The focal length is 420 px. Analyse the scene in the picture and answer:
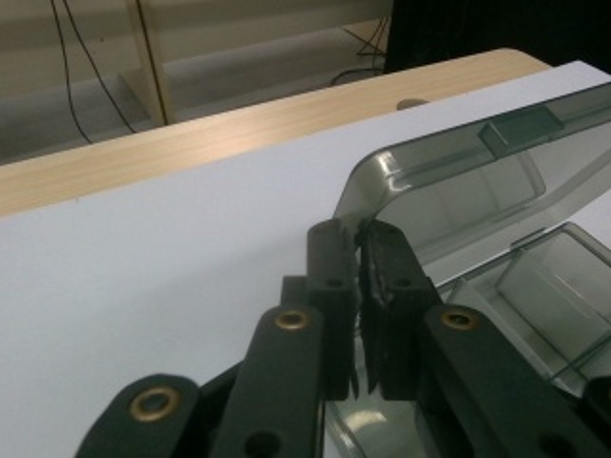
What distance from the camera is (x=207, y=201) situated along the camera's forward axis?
31.8 cm

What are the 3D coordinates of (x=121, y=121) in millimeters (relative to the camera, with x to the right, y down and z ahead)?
(-689, -404, 1556)

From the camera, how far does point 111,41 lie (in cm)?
124.9

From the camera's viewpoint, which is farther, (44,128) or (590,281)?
(44,128)

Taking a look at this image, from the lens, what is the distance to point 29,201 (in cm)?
34.2

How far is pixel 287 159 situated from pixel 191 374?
0.649 feet

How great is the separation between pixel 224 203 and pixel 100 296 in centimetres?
10.8

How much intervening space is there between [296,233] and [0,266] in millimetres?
194

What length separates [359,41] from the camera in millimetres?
2064

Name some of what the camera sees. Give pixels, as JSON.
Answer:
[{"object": "lid", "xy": [480, 180]}]

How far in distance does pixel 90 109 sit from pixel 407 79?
1.46 meters

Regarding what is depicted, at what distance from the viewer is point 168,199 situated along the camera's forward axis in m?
0.32

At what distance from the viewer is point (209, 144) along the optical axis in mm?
406

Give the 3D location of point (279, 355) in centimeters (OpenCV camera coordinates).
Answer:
(-0.4, 1.9, 6.3)

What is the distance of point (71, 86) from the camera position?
167.5cm

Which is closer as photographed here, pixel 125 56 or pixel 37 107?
pixel 125 56

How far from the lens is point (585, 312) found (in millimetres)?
218

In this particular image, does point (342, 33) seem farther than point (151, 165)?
Yes
